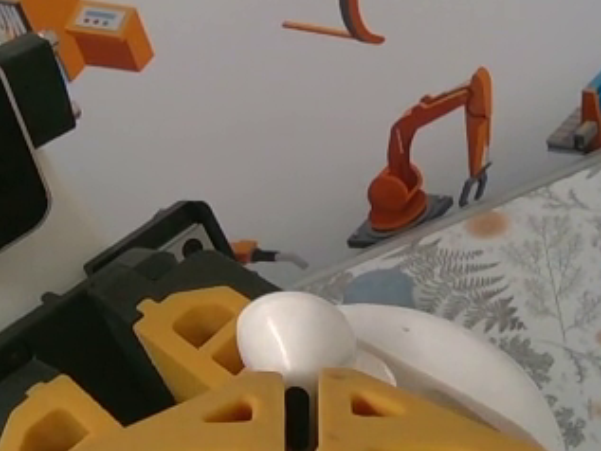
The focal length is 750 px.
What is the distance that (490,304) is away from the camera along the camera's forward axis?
64.6 cm

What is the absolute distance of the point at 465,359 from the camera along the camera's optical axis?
0.107m

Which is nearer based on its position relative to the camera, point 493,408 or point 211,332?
point 493,408

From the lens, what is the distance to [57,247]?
0.171m

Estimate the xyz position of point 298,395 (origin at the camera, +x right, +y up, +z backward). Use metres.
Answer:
(0.000, -0.020, -0.092)

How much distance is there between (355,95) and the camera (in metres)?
0.726

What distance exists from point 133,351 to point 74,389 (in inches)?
0.81

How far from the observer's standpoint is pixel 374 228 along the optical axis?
32.18 inches

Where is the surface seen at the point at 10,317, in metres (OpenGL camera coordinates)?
(-0.064, -0.020, -0.166)

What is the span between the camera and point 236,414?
8.5 cm

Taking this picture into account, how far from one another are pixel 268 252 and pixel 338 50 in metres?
0.229

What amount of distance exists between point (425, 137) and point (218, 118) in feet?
0.727

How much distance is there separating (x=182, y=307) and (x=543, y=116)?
0.725 m

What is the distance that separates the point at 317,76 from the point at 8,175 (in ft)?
1.892

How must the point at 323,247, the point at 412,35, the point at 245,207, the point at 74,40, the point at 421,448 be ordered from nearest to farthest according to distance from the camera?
1. the point at 421,448
2. the point at 74,40
3. the point at 412,35
4. the point at 245,207
5. the point at 323,247

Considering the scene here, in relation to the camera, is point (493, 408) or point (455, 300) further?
point (455, 300)

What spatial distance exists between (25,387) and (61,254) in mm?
35

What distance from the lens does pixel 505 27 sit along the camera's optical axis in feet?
2.405

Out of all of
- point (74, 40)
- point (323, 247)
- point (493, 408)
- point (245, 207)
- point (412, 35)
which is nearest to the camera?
point (493, 408)

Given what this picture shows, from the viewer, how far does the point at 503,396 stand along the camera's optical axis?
0.342ft

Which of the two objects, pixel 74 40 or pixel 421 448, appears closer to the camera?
pixel 421 448

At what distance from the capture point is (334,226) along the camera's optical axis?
0.801m

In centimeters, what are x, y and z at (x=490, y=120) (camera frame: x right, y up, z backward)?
(20.1, 11.2, -78.7)
